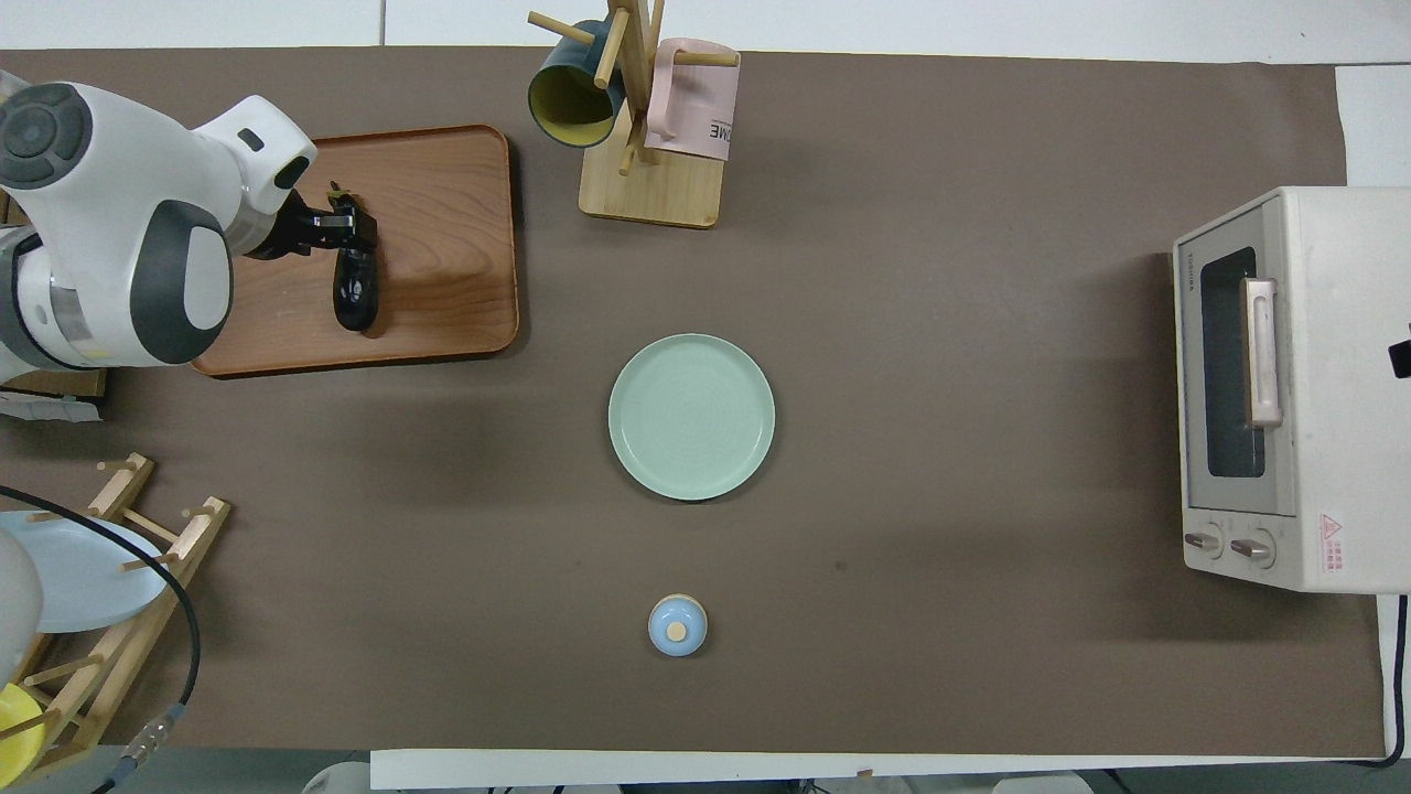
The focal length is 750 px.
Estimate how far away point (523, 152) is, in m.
0.88
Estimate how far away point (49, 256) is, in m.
0.46
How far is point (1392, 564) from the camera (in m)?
0.64
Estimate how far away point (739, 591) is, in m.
0.84
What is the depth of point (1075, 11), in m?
0.90
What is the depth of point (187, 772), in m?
1.57
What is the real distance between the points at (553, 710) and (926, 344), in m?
0.58
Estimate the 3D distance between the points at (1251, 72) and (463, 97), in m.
0.92
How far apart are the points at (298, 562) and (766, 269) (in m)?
0.62
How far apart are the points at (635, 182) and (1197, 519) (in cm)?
71.1
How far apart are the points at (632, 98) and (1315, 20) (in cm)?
82.8
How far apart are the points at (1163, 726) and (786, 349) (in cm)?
58.0
